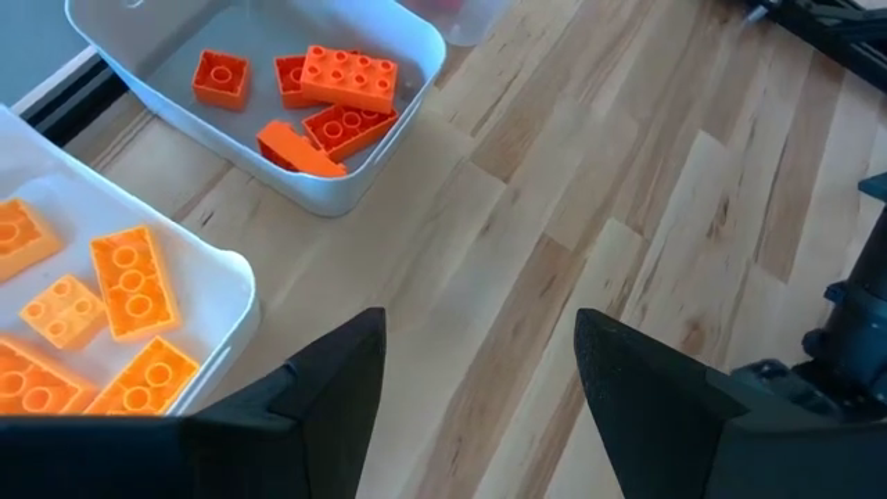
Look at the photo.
TCP correction for the yellow-orange block at [42, 388]:
23.3 cm to the left, 9.8 cm down.
remaining end effector advance to the orange block at [128, 258]:
15.9 cm.
